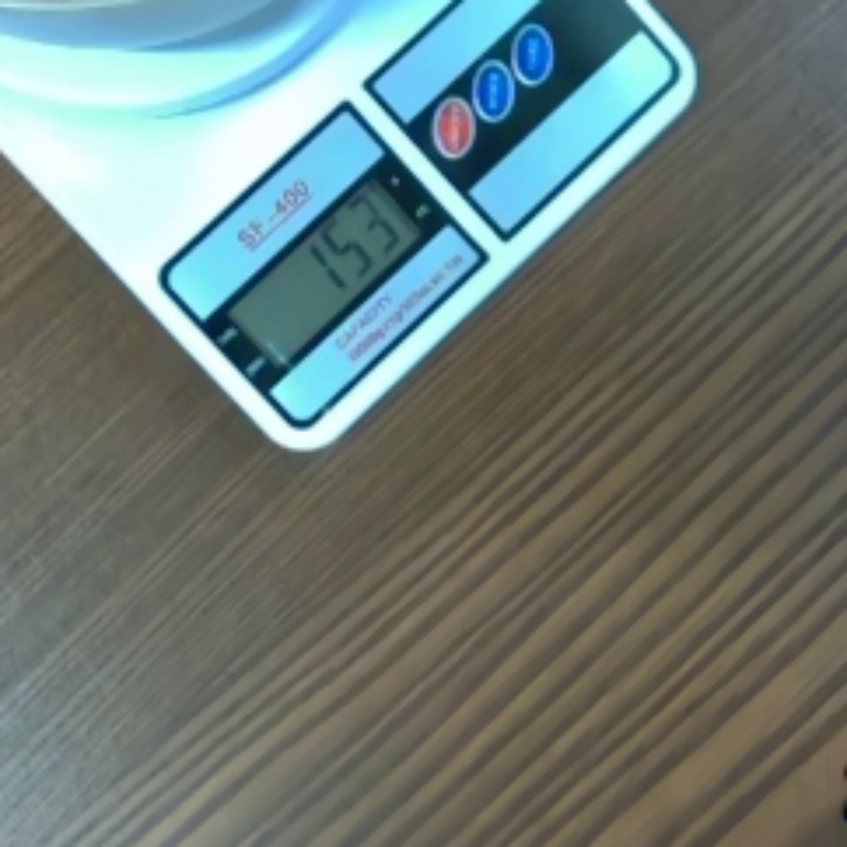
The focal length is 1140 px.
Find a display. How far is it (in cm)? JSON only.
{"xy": [362, 243], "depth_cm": 29.4}
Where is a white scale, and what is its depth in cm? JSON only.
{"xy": [316, 173], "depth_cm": 29.2}
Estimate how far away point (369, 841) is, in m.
0.30
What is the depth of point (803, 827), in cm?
30.6
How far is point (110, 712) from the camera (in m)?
0.30
